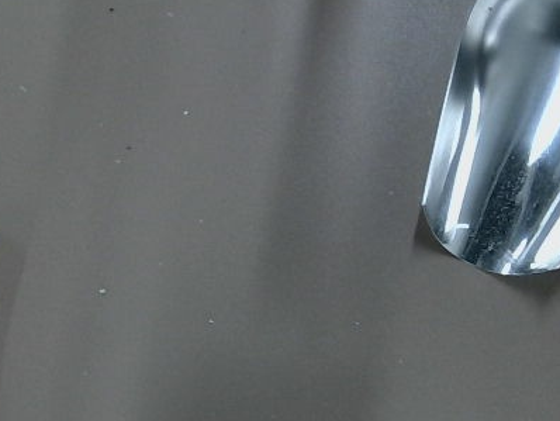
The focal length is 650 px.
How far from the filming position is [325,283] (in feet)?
1.014

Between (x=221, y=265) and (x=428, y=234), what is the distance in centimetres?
10.1

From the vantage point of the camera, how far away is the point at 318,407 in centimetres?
30.0

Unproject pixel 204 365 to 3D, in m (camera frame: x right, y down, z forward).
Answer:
(-0.036, 0.074, 0.312)

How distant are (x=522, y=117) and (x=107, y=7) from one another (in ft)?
0.706

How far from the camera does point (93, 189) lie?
33.5 centimetres

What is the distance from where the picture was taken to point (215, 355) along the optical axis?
312mm

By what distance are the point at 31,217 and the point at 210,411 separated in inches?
5.20

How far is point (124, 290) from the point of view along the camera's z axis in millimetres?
324

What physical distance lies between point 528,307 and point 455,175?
0.233 feet

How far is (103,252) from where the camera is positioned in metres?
0.328

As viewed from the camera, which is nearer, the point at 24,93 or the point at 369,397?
the point at 369,397

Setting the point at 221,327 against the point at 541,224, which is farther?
the point at 221,327

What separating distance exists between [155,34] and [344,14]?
0.096 metres

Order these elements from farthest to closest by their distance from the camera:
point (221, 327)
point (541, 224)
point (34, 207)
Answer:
point (34, 207) → point (221, 327) → point (541, 224)

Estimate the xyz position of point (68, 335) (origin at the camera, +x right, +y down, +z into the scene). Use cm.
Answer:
(-10.3, 6.1, 32.4)

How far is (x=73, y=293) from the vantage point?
327mm

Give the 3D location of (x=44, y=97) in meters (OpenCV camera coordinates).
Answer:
(-0.119, -0.057, 0.346)

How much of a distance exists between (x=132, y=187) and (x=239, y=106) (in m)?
0.067

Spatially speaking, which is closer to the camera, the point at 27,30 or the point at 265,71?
the point at 265,71

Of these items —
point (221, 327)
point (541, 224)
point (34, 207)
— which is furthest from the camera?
point (34, 207)

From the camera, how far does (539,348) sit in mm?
289

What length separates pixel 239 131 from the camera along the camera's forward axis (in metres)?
0.328
